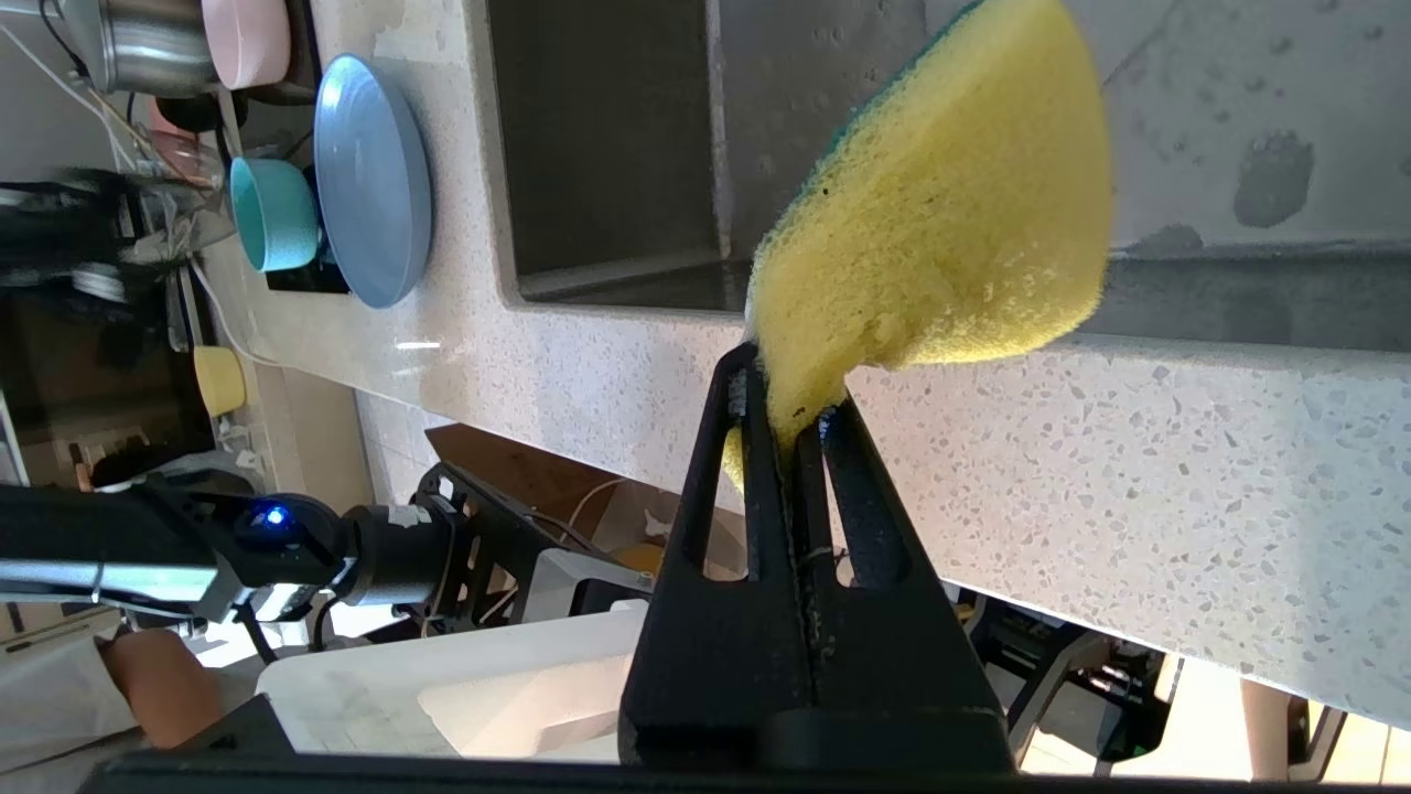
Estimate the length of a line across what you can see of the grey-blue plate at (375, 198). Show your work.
Real size ≈ 19.2 cm
Edge pixels: (354, 56), (391, 304)
Size in pixels = √((391 - 354)² + (304 - 56)²) = 251 px
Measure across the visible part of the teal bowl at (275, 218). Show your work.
Real size ≈ 10.8 cm
Edge pixels: (266, 158), (284, 269)
Size in pixels = √((284 - 266)² + (269 - 158)²) = 112 px
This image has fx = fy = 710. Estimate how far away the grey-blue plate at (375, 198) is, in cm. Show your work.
Distance = focal length × real size / size in pixels = 710 × 19.2 / 251 = 54.3 cm
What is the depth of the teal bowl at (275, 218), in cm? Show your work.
Distance = focal length × real size / size in pixels = 710 × 10.8 / 112 = 68.5 cm
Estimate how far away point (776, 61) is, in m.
0.556
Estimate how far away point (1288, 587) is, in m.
0.205
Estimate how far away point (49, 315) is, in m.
1.110
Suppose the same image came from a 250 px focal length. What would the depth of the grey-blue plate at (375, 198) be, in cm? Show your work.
Distance = focal length × real size / size in pixels = 250 × 19.2 / 251 = 19.1 cm
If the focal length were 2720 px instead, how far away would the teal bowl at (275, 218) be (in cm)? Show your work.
Distance = focal length × real size / size in pixels = 2720 × 10.8 / 112 = 262.3 cm
